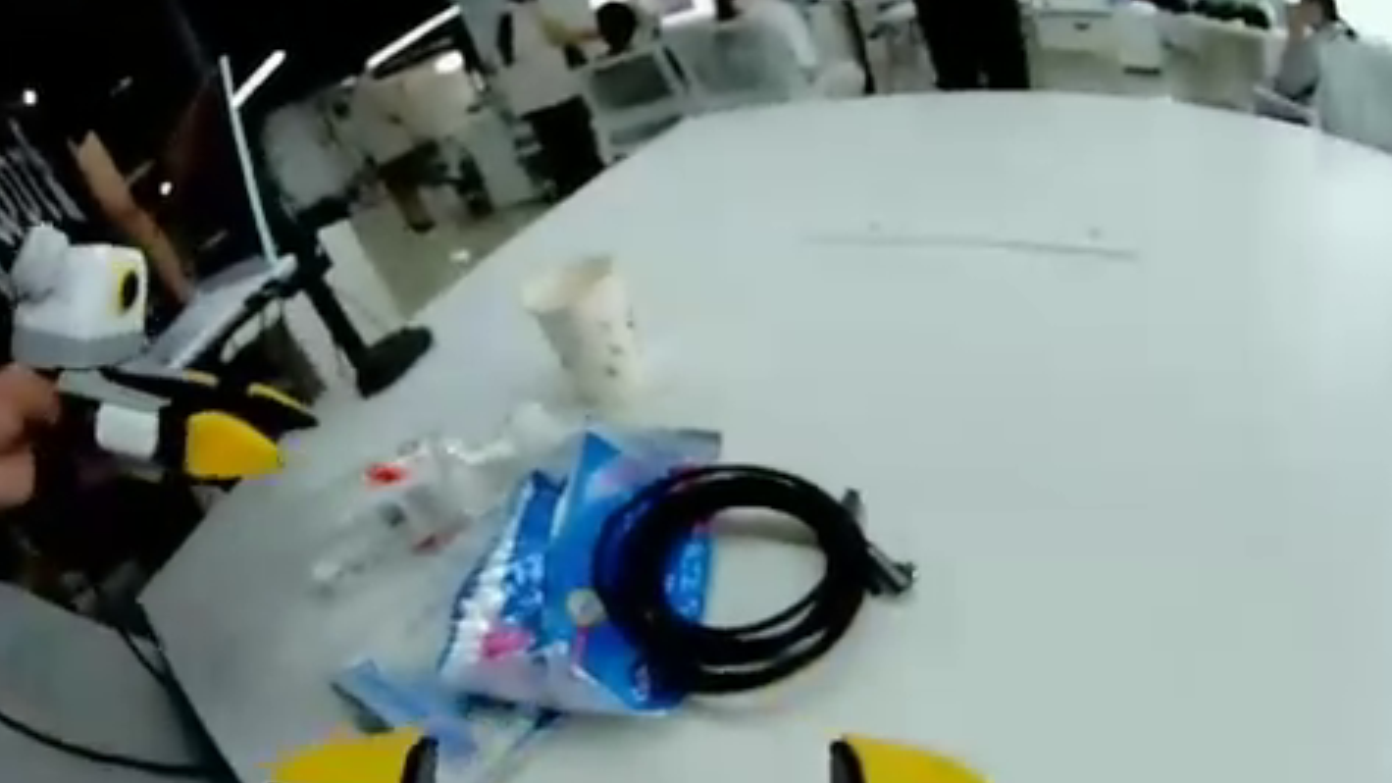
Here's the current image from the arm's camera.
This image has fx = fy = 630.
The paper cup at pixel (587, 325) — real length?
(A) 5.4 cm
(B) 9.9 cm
(B)
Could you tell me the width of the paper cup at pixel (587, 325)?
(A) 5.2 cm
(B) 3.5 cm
(A)
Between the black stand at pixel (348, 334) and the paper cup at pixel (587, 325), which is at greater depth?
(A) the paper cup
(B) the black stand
(B)
